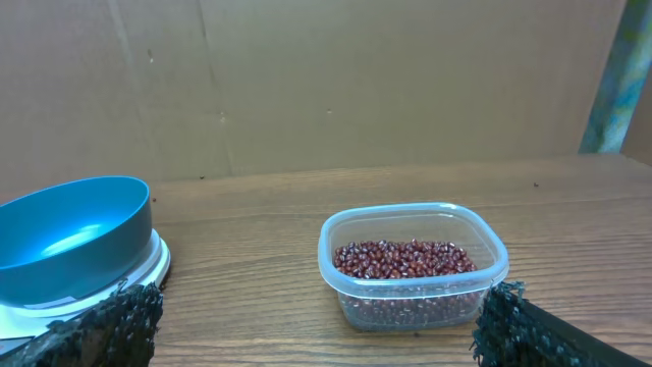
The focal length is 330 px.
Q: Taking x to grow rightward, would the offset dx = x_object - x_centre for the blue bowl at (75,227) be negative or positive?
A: Negative.
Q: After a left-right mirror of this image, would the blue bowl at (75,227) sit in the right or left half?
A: Right.
